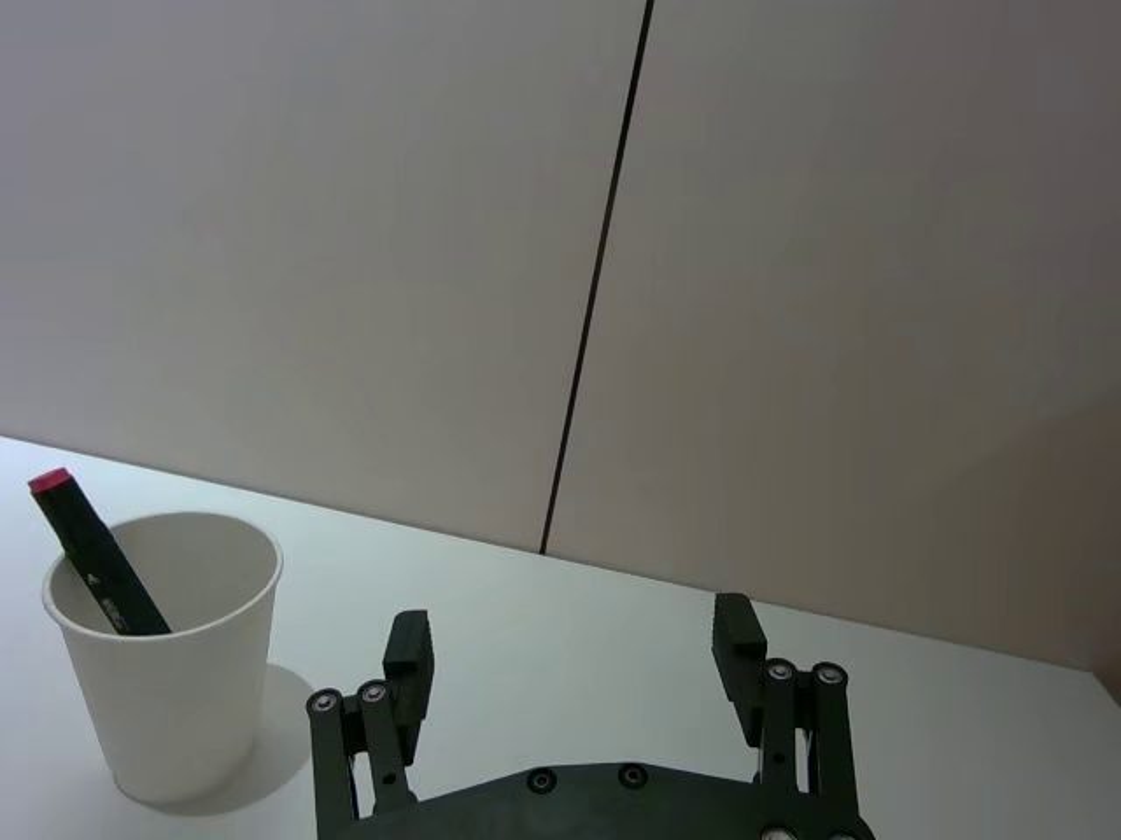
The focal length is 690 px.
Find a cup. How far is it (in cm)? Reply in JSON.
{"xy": [167, 669], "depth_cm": 26.8}
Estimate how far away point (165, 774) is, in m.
0.31
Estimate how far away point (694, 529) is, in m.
0.50
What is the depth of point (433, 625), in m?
0.45
